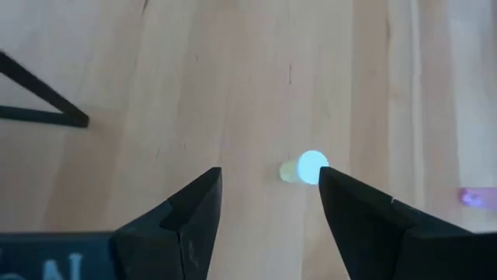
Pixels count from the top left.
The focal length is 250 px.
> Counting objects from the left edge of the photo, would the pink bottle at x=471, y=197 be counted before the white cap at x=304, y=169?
No
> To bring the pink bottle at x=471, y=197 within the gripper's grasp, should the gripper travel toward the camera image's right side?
Yes
